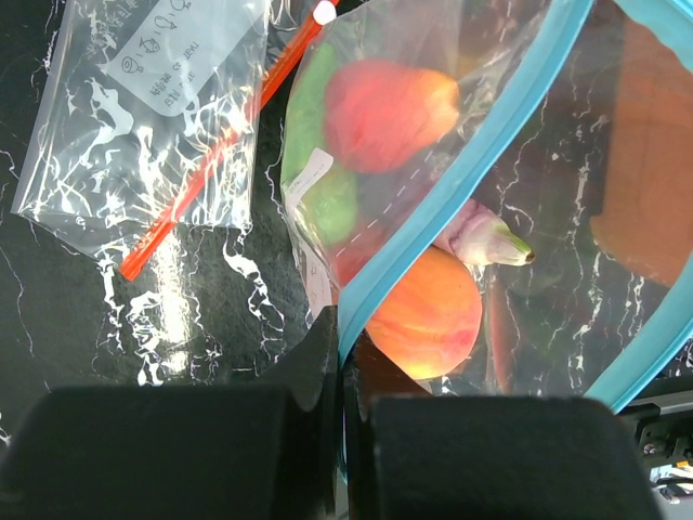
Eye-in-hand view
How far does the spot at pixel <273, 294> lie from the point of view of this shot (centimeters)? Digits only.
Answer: 35.1
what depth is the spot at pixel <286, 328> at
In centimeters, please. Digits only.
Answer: 36.2
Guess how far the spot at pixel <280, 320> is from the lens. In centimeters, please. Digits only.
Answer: 35.9
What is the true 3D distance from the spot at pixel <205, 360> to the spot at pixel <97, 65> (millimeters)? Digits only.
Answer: 230
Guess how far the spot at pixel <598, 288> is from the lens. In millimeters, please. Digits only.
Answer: 431
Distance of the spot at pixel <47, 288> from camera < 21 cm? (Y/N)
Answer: N.
